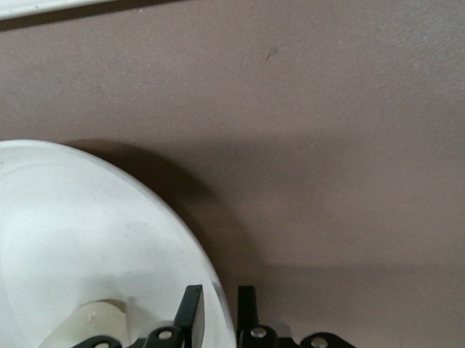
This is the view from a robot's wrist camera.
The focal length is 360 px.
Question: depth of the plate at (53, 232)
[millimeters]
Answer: It's roughly 194 mm from the lens.

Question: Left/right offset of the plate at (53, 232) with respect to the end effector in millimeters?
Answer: Around 93 mm to the left.

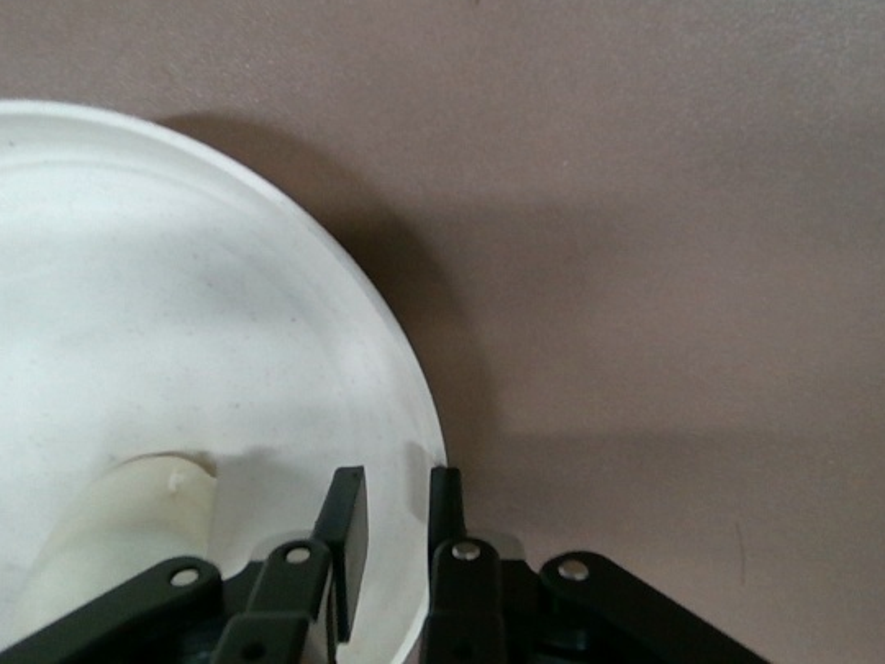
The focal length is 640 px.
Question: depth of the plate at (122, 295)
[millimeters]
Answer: It's roughly 173 mm from the lens.

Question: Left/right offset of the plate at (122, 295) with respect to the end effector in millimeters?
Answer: Around 75 mm to the left.

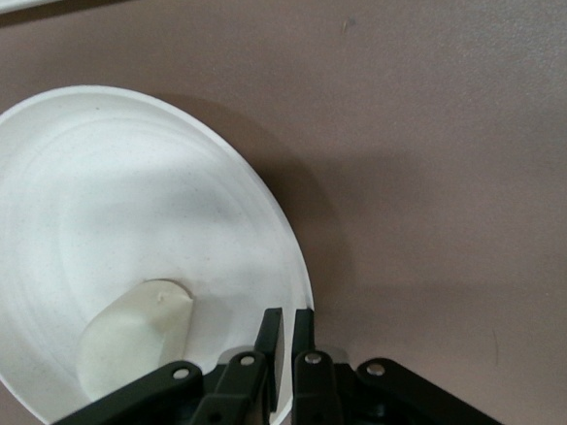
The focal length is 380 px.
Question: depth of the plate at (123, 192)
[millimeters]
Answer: It's roughly 185 mm from the lens.

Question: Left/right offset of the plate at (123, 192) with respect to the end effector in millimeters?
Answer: Around 83 mm to the left.

